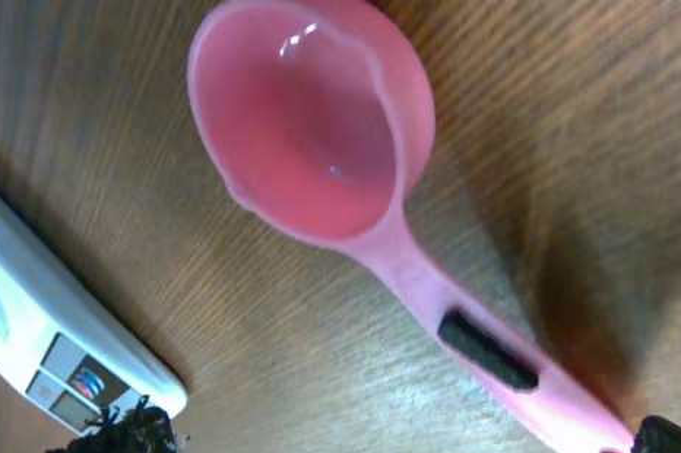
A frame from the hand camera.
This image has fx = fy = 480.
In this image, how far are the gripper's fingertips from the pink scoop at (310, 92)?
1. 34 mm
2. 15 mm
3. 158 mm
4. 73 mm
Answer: 4. 73 mm
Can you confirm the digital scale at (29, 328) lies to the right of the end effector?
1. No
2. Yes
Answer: 1. No
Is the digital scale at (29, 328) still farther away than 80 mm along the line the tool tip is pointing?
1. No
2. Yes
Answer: 2. Yes
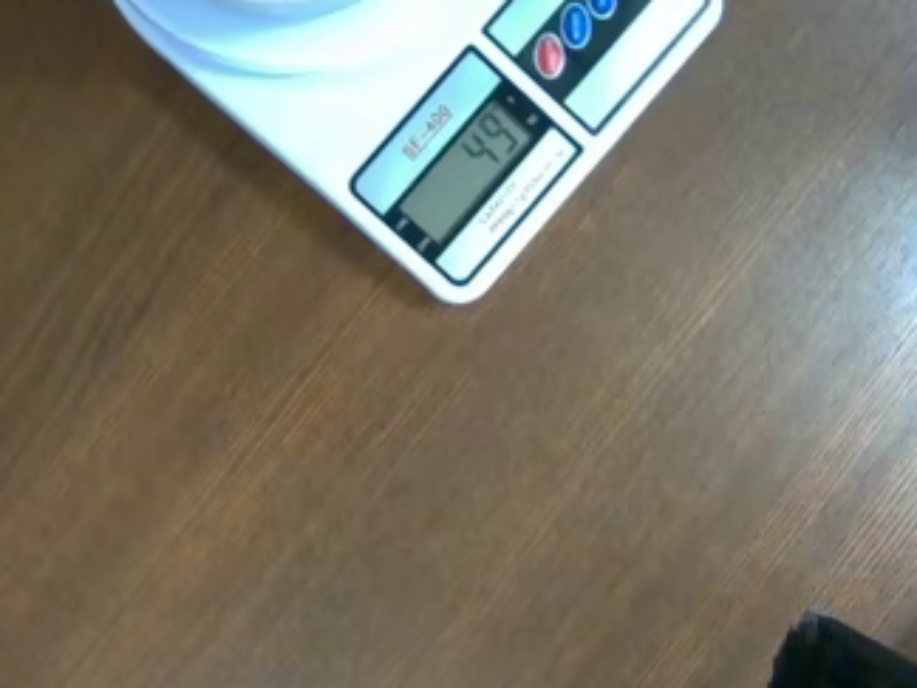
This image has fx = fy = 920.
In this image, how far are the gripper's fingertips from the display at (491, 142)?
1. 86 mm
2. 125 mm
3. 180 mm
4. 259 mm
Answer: 4. 259 mm
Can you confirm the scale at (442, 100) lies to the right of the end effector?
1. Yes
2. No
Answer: 1. Yes
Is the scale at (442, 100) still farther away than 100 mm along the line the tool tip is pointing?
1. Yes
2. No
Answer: 1. Yes
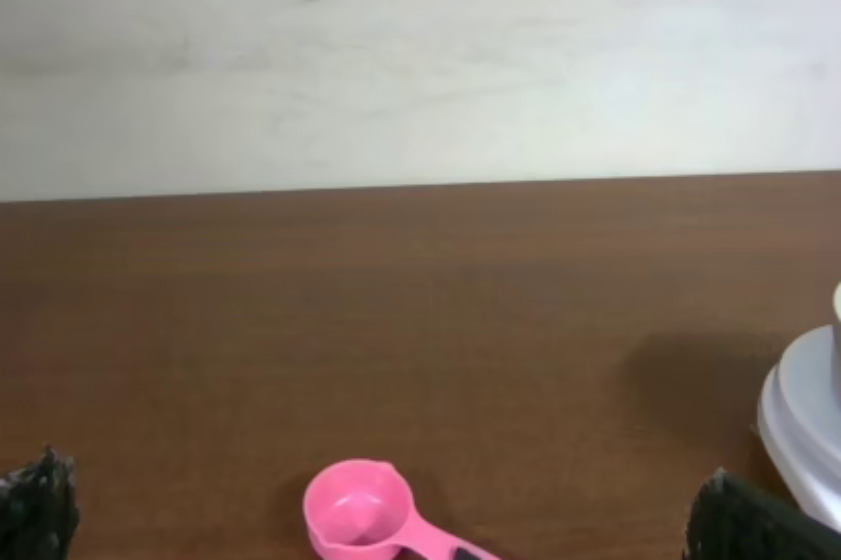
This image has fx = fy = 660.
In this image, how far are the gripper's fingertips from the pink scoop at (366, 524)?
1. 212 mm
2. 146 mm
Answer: 1. 212 mm
